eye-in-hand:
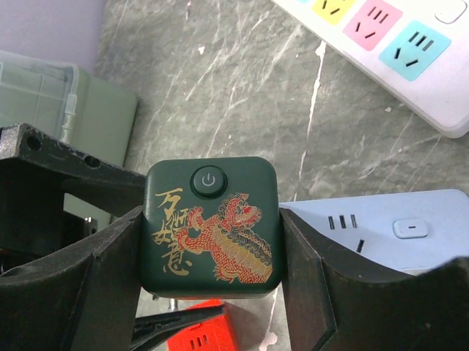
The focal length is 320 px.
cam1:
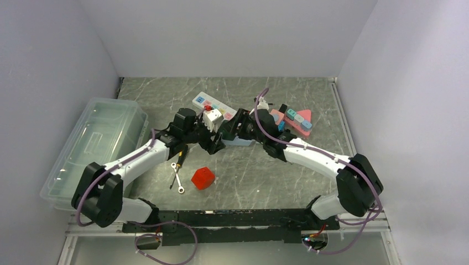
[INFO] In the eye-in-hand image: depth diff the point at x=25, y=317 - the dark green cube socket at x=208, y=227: -0.067 m.
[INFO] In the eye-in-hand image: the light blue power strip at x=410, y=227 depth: 0.168 m.
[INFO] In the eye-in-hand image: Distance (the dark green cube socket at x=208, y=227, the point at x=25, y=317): 0.073 m.
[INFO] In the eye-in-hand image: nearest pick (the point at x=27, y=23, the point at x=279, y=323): The point at x=279, y=323.
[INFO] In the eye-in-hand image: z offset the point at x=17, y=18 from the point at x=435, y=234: 0.386 m.
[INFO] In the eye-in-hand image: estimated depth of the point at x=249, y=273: 0.118 m.
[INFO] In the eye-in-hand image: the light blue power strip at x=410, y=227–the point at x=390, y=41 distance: 0.147 m.
